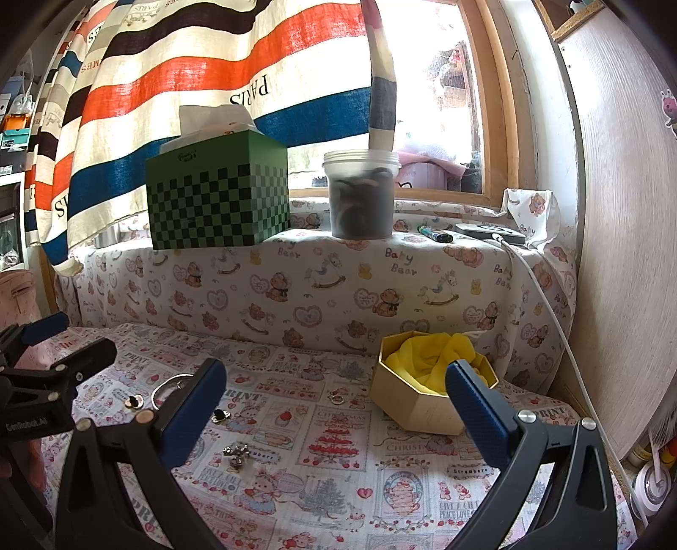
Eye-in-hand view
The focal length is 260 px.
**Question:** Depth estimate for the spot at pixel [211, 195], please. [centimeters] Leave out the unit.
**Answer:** 26.0

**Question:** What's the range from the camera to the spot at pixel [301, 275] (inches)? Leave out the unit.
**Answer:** 11.9

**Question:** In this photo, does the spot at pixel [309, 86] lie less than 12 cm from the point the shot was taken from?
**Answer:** No

